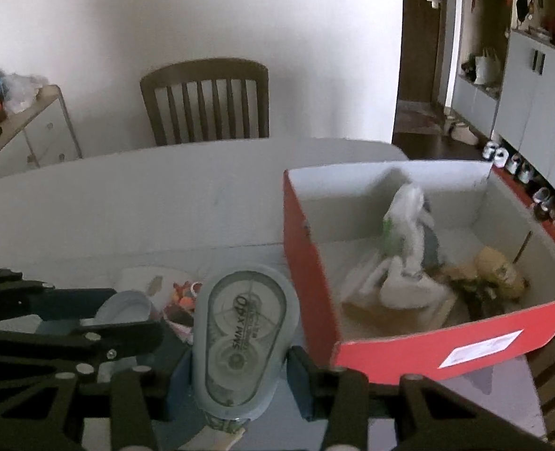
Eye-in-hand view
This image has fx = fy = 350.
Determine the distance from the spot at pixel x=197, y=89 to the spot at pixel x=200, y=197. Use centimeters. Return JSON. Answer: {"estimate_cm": 83.5}
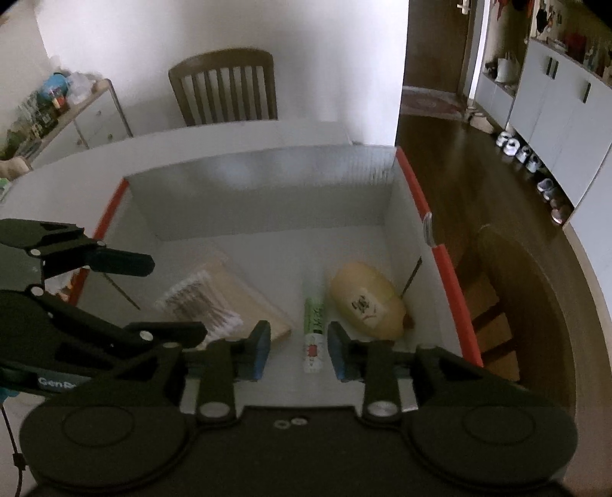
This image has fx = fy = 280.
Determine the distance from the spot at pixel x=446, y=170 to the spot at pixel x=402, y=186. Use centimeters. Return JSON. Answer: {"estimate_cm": 165.2}
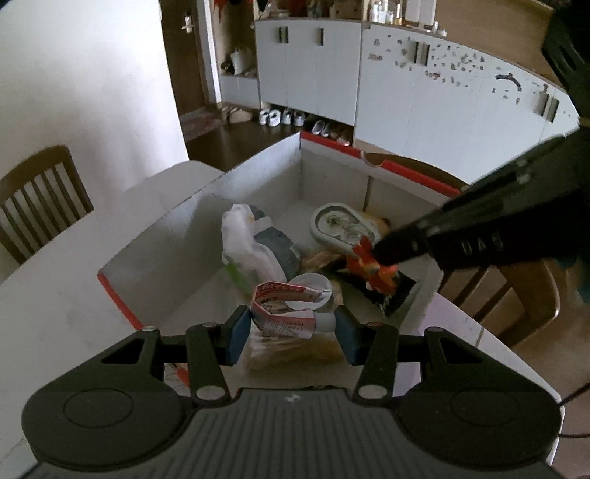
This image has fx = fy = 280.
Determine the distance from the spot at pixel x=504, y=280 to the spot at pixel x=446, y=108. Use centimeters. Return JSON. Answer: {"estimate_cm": 142.4}
